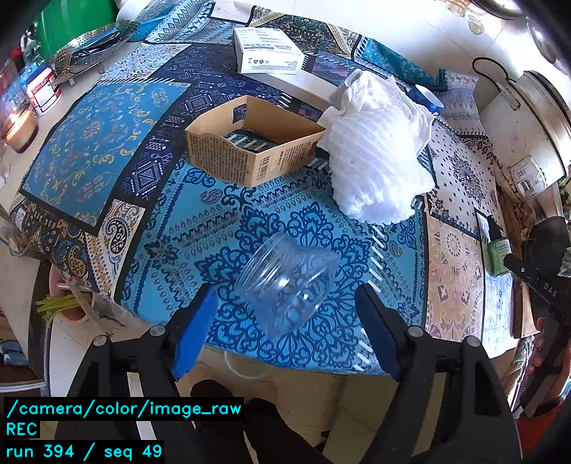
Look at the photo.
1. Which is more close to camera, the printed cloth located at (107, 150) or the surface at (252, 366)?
the printed cloth located at (107, 150)
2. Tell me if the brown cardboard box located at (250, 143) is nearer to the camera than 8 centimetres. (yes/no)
no
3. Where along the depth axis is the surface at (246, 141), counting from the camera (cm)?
18.7 centimetres
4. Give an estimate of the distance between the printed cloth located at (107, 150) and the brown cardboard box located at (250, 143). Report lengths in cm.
14.9 centimetres
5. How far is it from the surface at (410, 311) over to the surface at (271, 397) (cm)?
85.7 centimetres
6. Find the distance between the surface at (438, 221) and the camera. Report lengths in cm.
20.9 centimetres
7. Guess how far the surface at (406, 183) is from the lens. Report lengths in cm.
13.3 centimetres
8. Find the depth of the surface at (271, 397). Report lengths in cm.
72.8 centimetres
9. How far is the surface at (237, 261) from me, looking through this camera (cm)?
15.0 centimetres
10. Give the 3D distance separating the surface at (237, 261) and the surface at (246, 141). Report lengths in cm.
10.9 centimetres
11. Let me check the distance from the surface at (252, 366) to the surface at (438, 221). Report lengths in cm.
72.4 centimetres
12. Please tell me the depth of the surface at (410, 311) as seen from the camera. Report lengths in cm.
16.4 centimetres
